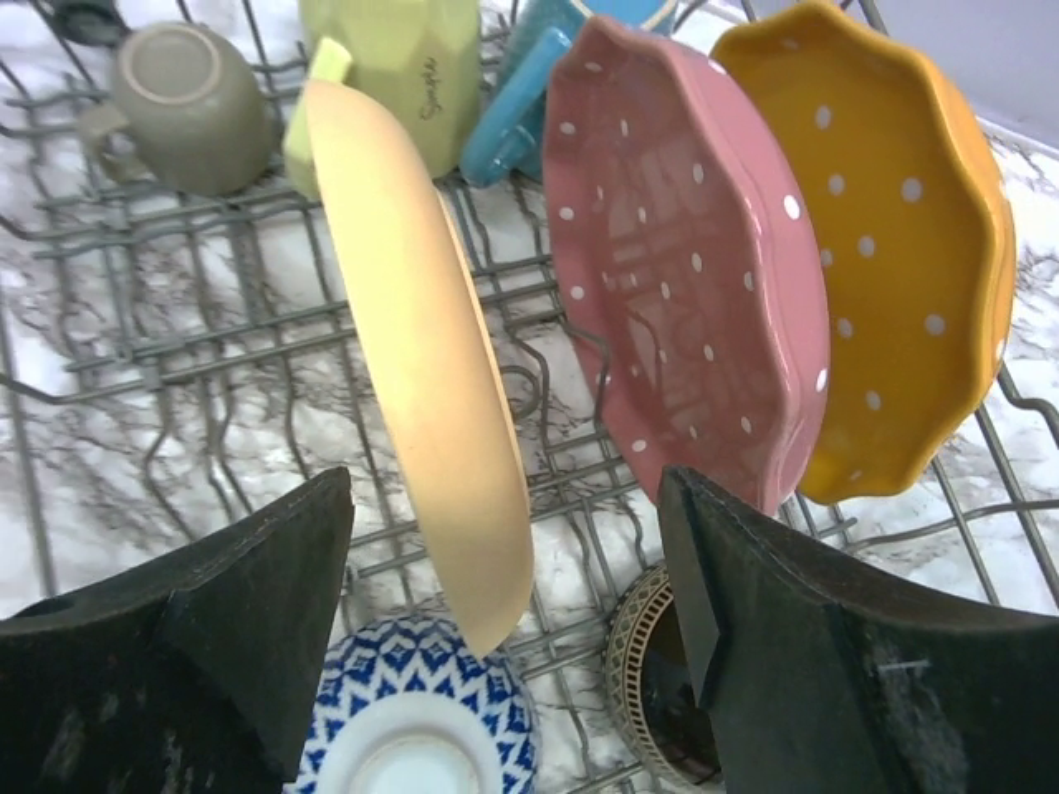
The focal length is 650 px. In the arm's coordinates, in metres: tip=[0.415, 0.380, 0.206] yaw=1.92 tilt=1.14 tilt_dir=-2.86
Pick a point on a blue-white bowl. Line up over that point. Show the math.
Blue-white bowl: at (414, 715)
Where the gripper would land: (505, 491)
Error right in the picture ~ -0.024 m
Error up in the picture ~ -0.071 m
Picture right, in the arm's axes = (cos(yaw), sin(yaw)) = (cos(1.92), sin(1.92)) = (-0.342, 0.940)
Picture up, in the arm's axes = (-sin(yaw), cos(yaw)) = (-0.940, -0.342)
Move = error right * picture right + error up * picture up = -0.024 * (-0.342, 0.940) + (-0.071) * (-0.940, -0.342) = (0.075, 0.002) m
Target = tip + move = (0.415, 0.380) + (0.075, 0.002) = (0.490, 0.382) m
Distance to move = sqrt(0.075**2 + 0.002**2) = 0.075 m
Lined up to begin with (within 0.02 m)? 0.075 >= 0.02, so no
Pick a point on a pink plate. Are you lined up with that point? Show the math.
Pink plate: at (685, 252)
Where the gripper would land: (505, 491)
Error right in the picture ~ 0.068 m
Error up in the picture ~ 0.091 m
Picture right, in the arm's axes = (cos(yaw), sin(yaw)) = (cos(1.92), sin(1.92)) = (-0.342, 0.940)
Picture up, in the arm's axes = (-sin(yaw), cos(yaw)) = (-0.940, -0.342)
Move = error right * picture right + error up * picture up = 0.068 * (-0.342, 0.940) + 0.091 * (-0.940, -0.342) = (-0.109, 0.033) m
Target = tip + move = (0.415, 0.380) + (-0.109, 0.033) = (0.306, 0.413) m
Distance to move = sqrt((-0.109)**2 + 0.033**2) = 0.114 m
Lined up (within 0.02 m)? 0.114 >= 0.02, so no
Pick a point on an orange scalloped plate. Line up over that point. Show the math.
Orange scalloped plate: at (884, 144)
Where the gripper would land: (505, 491)
Error right in the picture ~ 0.127 m
Error up in the picture ~ 0.117 m
Picture right, in the arm's axes = (cos(yaw), sin(yaw)) = (cos(1.92), sin(1.92)) = (-0.342, 0.940)
Picture up, in the arm's axes = (-sin(yaw), cos(yaw)) = (-0.940, -0.342)
Move = error right * picture right + error up * picture up = 0.127 * (-0.342, 0.940) + 0.117 * (-0.940, -0.342) = (-0.153, 0.079) m
Target = tip + move = (0.415, 0.380) + (-0.153, 0.079) = (0.262, 0.459) m
Distance to move = sqrt((-0.153)**2 + 0.079**2) = 0.172 m
Lined up to begin with (within 0.02 m)? 0.172 >= 0.02, so no
